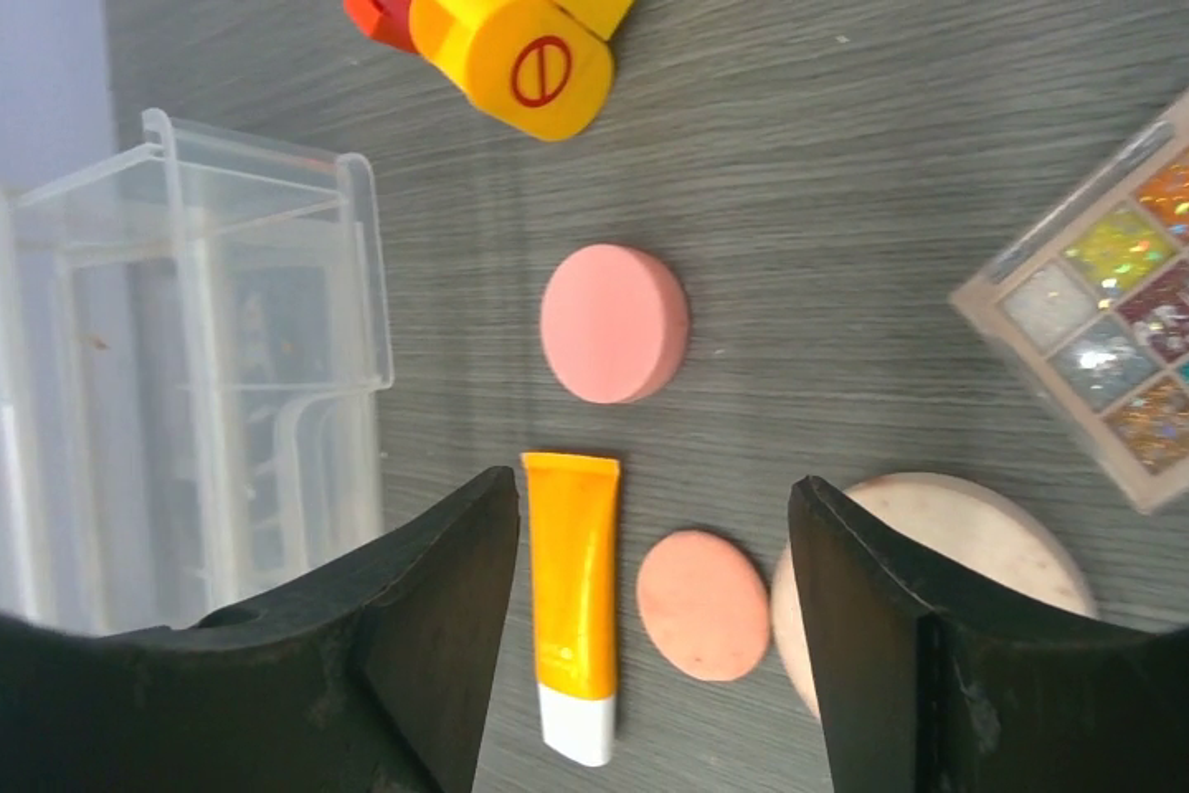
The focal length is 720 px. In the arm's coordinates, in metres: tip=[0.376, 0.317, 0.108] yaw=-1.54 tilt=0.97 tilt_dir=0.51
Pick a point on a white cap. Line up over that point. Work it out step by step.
White cap: pixel (578, 719)
Where the gripper would land: (817, 450)
Gap right in the image ≈ -0.089 m
Gap up in the image ≈ -0.106 m
Image right, in the arm's axes = (cos(yaw), sin(yaw)) = (cos(-1.54), sin(-1.54)) = (0.031, -1.000)
Image up, in the arm's axes = (-sin(yaw), cos(yaw)) = (1.000, 0.031)
Move = gap right × image right + gap up × image up = -0.089 × (0.031, -1.000) + (-0.106) × (1.000, 0.031) = (-0.109, 0.086) m
Goal = tip + move = (0.376, 0.317) + (-0.109, 0.086) = (0.267, 0.403) m
Length of the move = √((-0.109)² + 0.086²) = 0.139 m
Lined up already (within 0.02 m)? 0.139 ≥ 0.02, so no
